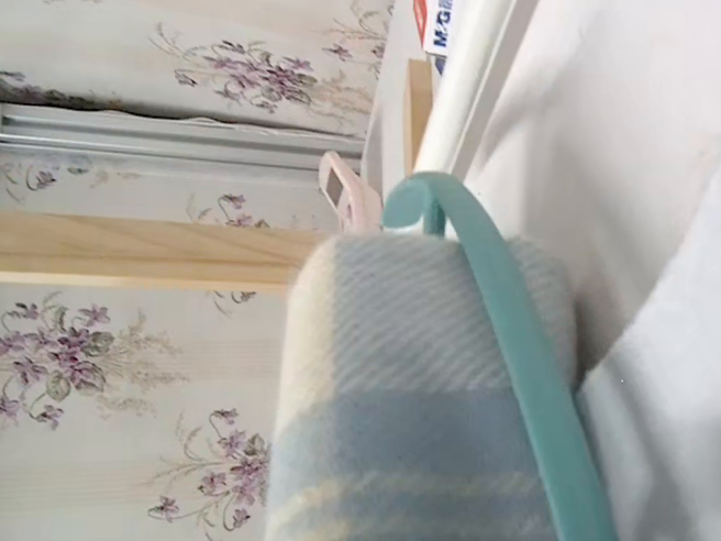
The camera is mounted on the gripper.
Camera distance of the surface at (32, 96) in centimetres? 87.0 centimetres
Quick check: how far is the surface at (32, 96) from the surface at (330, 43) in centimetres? 32.4 centimetres
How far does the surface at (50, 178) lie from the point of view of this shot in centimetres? 87.2 centimetres
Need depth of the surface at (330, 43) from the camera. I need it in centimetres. 71.7 centimetres
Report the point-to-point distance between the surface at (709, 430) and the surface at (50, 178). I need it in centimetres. 85.0 centimetres
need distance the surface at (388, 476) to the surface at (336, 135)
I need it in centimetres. 77.1 centimetres
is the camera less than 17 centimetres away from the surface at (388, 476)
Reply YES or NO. YES
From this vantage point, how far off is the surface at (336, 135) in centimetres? 87.7 centimetres
